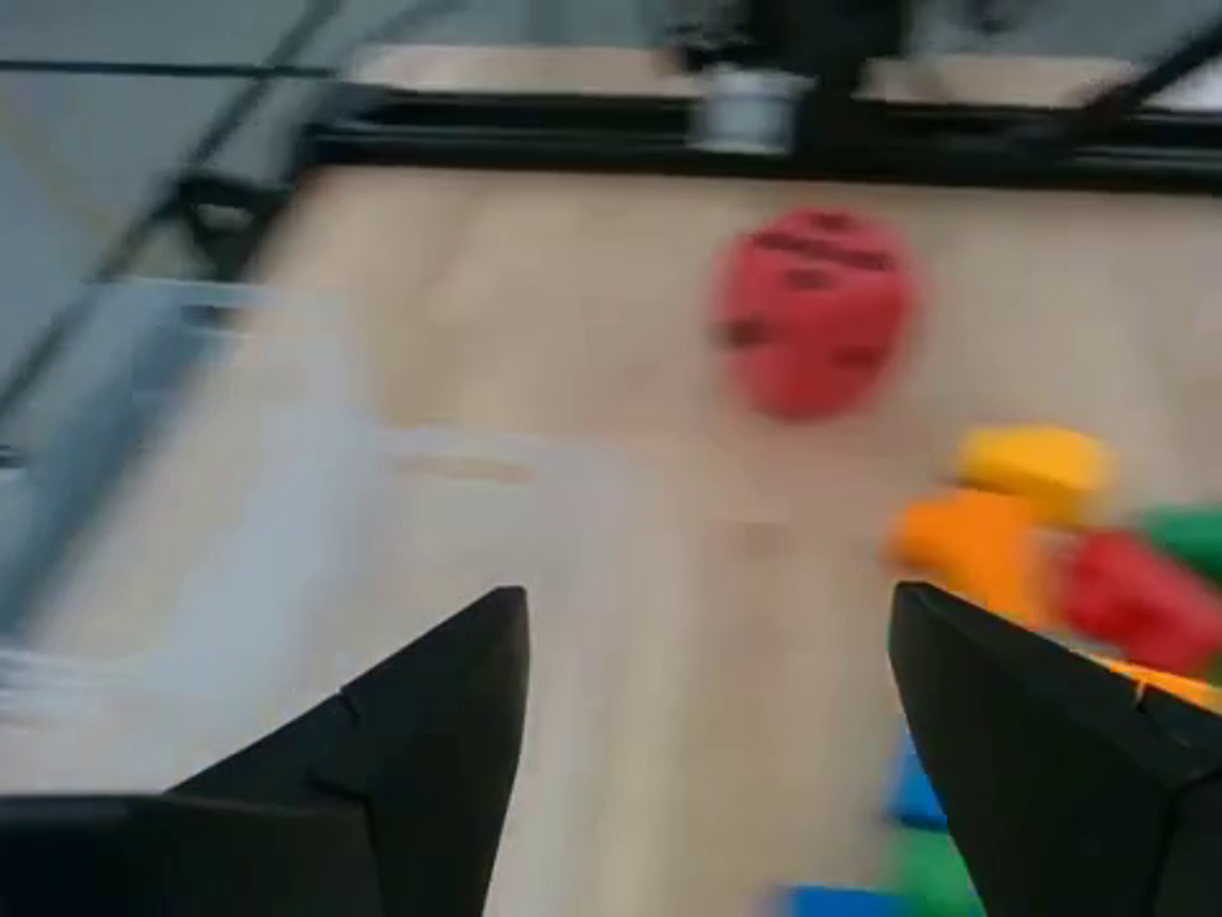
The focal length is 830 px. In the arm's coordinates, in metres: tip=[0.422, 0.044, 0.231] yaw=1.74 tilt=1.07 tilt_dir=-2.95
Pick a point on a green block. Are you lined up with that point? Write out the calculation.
Green block: at (1200, 533)
Spot straight below the gripper: below the picture
Gap right in the picture ≈ 0.223 m
Gap up in the picture ≈ 0.151 m
Picture right, in the arm's axes = (cos(yaw), sin(yaw)) = (cos(1.74), sin(1.74)) = (-0.168, 0.986)
Picture up, in the arm's axes = (-sin(yaw), cos(yaw)) = (-0.986, -0.168)
Move = gap right × picture right + gap up × picture up = 0.223 × (-0.168, 0.986) + 0.151 × (-0.986, -0.168) = (-0.186, 0.195) m
Target = tip + move = (0.422, 0.044) + (-0.186, 0.195) = (0.236, 0.239) m
Length of the move = √((-0.186)² + 0.195²) = 0.269 m
Lined up (within 0.02 m)? 0.269 ≥ 0.02, so no
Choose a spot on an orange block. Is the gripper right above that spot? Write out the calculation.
Orange block: at (963, 533)
Spot straight below the gripper: below the picture
Gap right in the picture ≈ 0.123 m
Gap up in the picture ≈ 0.151 m
Picture right, in the arm's axes = (cos(yaw), sin(yaw)) = (cos(1.74), sin(1.74)) = (-0.168, 0.986)
Picture up, in the arm's axes = (-sin(yaw), cos(yaw)) = (-0.986, -0.168)
Move = gap right × picture right + gap up × picture up = 0.123 × (-0.168, 0.986) + 0.151 × (-0.986, -0.168) = (-0.170, 0.096) m
Target = tip + move = (0.422, 0.044) + (-0.170, 0.096) = (0.252, 0.140) m
Length of the move = √((-0.170)² + 0.096²) = 0.195 m
Lined up (within 0.02 m)? 0.195 ≥ 0.02, so no
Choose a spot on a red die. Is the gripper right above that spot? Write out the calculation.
Red die: at (815, 294)
Spot straight below the gripper: below the picture
Gap right in the picture ≈ 0.069 m
Gap up in the picture ≈ 0.252 m
Picture right, in the arm's axes = (cos(yaw), sin(yaw)) = (cos(1.74), sin(1.74)) = (-0.168, 0.986)
Picture up, in the arm's axes = (-sin(yaw), cos(yaw)) = (-0.986, -0.168)
Move = gap right × picture right + gap up × picture up = 0.069 × (-0.168, 0.986) + 0.252 × (-0.986, -0.168) = (-0.260, 0.026) m
Target = tip + move = (0.422, 0.044) + (-0.260, 0.026) = (0.162, 0.070) m
Length of the move = √((-0.260)² + 0.026²) = 0.261 m
Lined up (within 0.02 m)? 0.261 ≥ 0.02, so no
